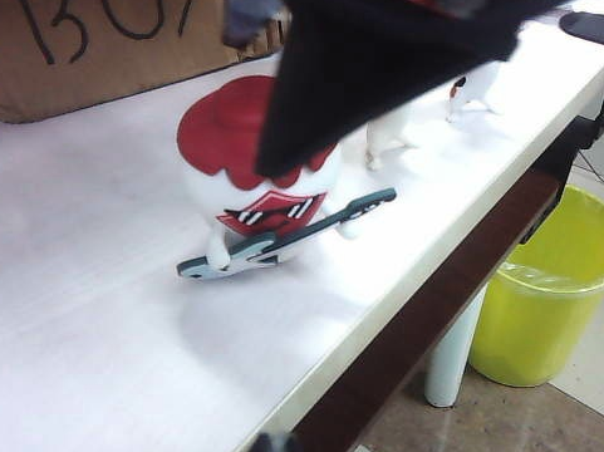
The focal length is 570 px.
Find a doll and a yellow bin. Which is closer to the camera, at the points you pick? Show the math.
Doll: pixel (255, 192), depth ≈ 20.4 cm
Yellow bin: pixel (550, 286), depth ≈ 83.8 cm
Depths: 20.4 < 83.8
Answer: doll
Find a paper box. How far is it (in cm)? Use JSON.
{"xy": [86, 23], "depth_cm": 32.0}
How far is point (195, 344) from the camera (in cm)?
22.0
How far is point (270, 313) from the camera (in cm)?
23.0
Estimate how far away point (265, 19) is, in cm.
22.2
